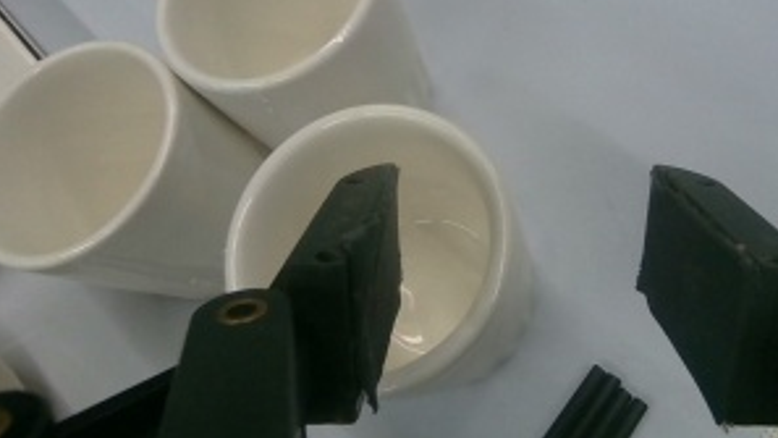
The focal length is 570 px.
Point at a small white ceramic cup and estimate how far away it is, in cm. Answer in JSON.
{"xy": [111, 166], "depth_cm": 17.9}
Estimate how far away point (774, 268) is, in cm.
6.9
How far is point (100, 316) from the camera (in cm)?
20.1
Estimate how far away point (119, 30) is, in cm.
24.8
